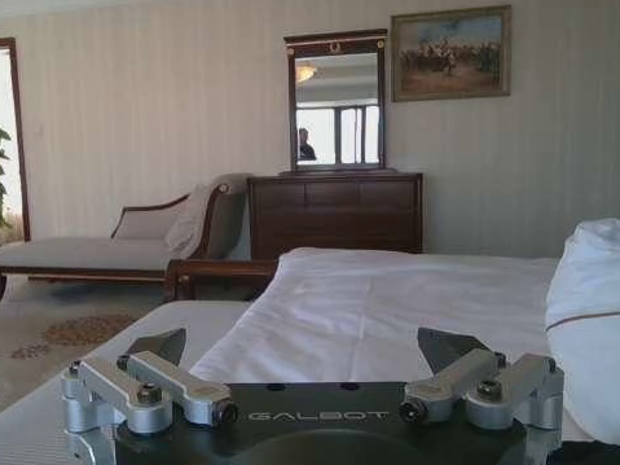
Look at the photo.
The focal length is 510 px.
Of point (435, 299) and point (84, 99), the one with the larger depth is point (84, 99).
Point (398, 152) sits 373cm from the camera.
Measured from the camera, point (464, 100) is 362cm away.
